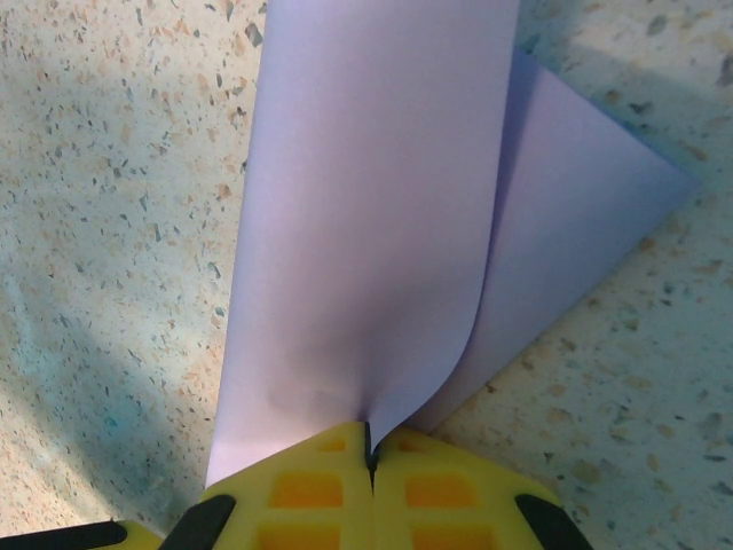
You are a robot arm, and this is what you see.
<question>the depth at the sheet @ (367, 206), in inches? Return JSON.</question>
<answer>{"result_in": 2.9}</answer>
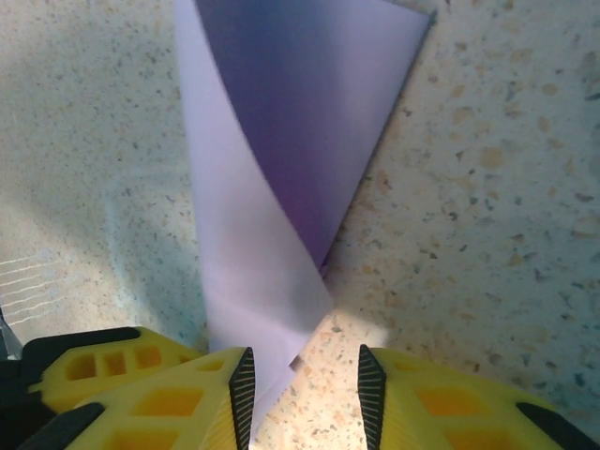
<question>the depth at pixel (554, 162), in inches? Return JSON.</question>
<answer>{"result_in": 2.5}</answer>
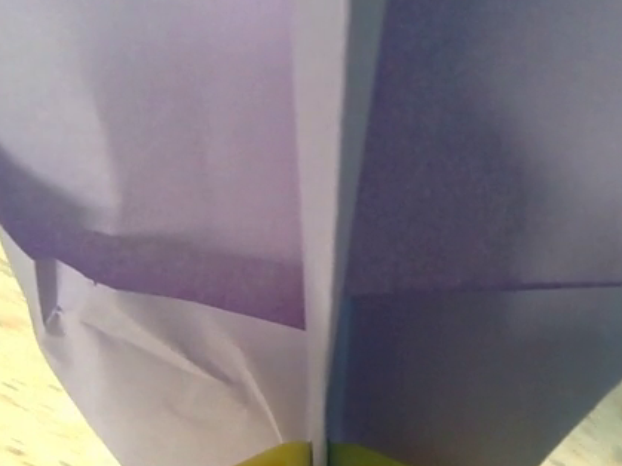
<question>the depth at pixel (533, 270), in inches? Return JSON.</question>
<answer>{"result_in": 4.7}</answer>
